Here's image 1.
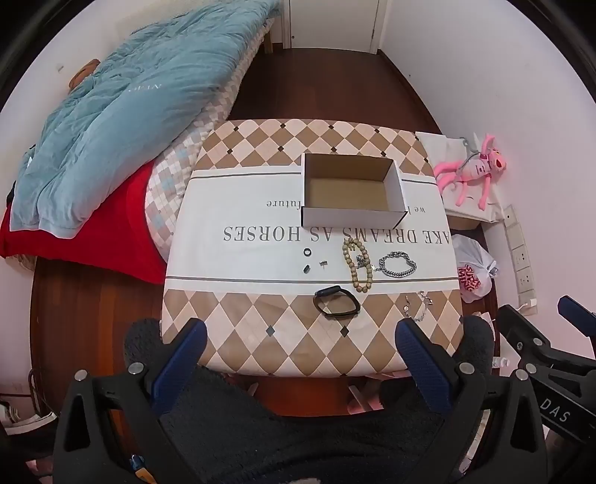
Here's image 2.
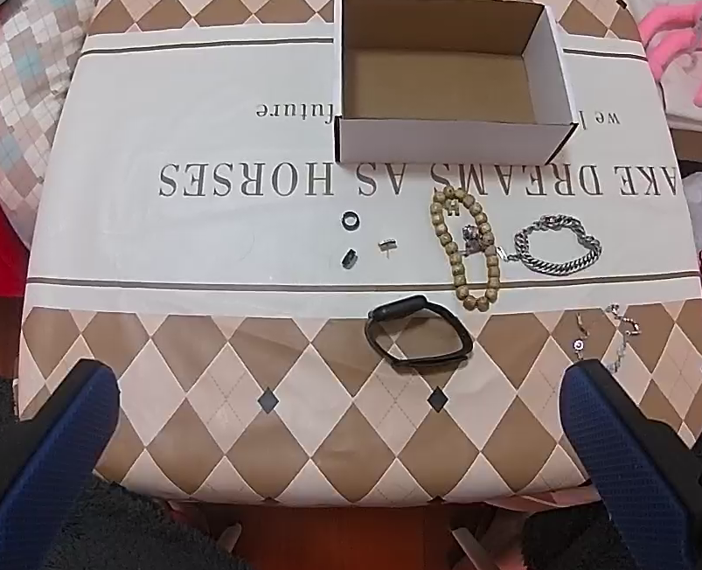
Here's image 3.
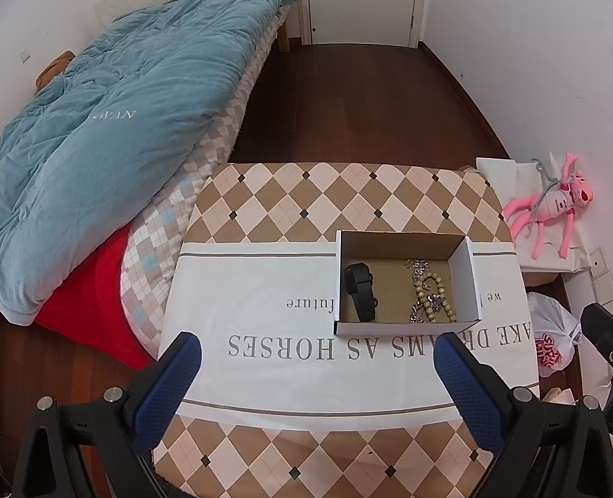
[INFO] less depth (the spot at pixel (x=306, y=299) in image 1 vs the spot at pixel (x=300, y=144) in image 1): the spot at pixel (x=306, y=299) in image 1
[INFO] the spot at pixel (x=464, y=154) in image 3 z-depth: 1138 mm
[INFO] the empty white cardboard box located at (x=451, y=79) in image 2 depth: 442 mm
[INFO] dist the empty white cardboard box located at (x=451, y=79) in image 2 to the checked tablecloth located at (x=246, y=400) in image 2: 318 mm
